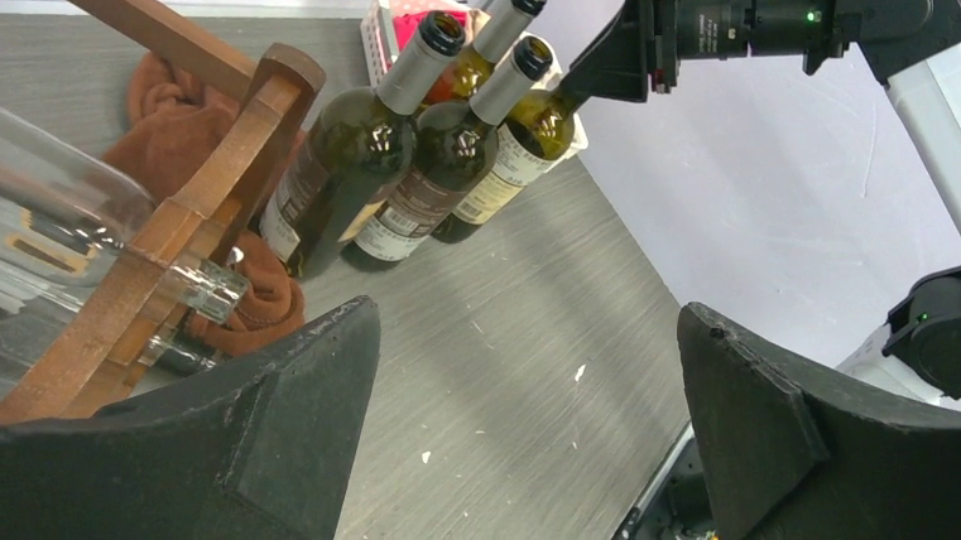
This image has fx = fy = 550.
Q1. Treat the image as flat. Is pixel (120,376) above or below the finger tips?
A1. Below.

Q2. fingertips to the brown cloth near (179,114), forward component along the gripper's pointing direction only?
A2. 28.9 cm.

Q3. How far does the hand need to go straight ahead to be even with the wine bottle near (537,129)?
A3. 32.2 cm.

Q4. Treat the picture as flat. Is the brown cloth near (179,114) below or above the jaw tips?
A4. Above.

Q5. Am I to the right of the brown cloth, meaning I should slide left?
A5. Yes.

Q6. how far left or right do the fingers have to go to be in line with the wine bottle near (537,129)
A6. 0.5 cm to the right.

